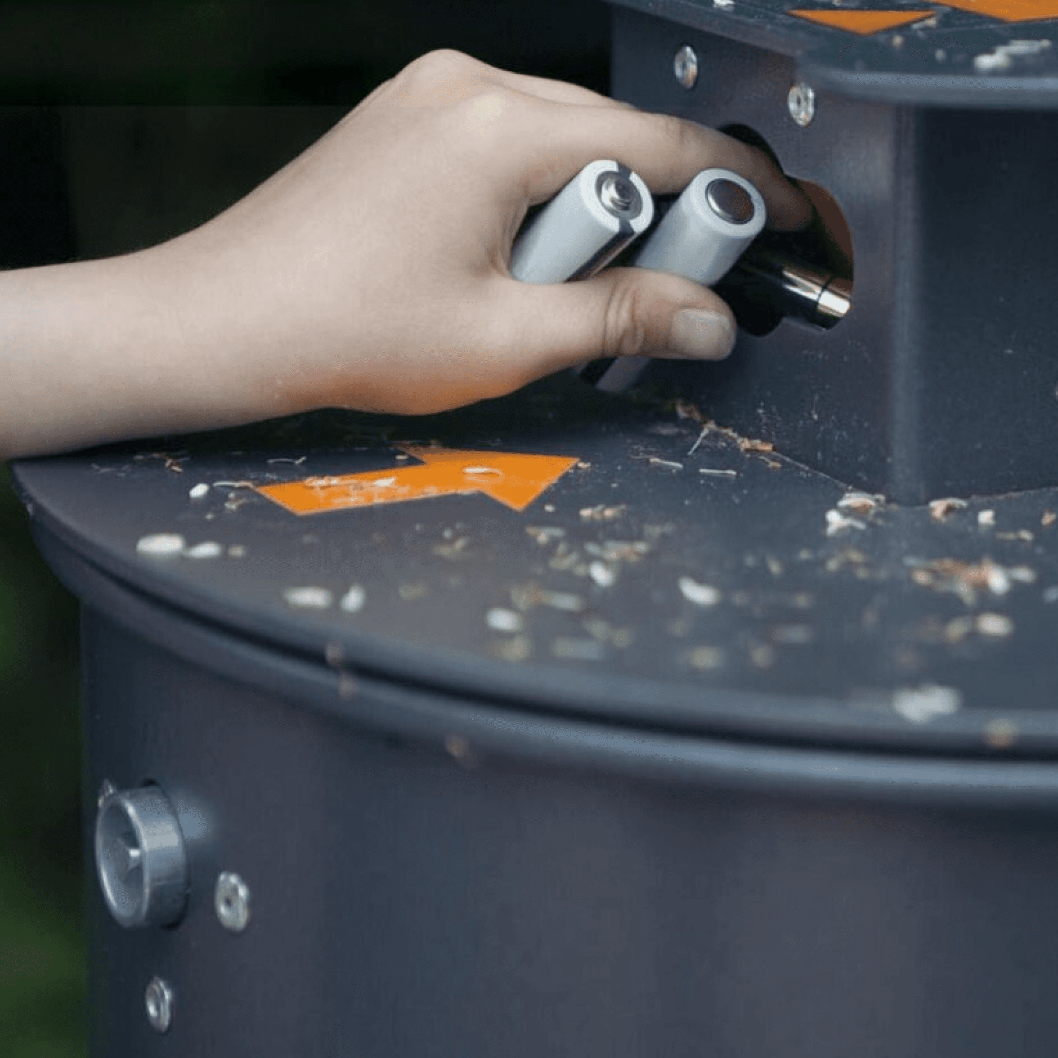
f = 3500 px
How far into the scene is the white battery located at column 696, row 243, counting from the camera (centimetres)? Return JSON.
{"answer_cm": 64.7}
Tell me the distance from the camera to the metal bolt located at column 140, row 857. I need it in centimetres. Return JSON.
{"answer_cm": 60.4}
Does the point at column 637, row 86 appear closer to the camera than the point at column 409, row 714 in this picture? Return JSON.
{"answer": false}
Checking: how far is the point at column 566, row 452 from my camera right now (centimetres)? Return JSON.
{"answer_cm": 64.9}
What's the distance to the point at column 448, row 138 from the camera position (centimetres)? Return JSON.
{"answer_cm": 62.8}
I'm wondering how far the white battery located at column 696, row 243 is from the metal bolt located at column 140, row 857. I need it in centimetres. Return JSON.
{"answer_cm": 15.0}
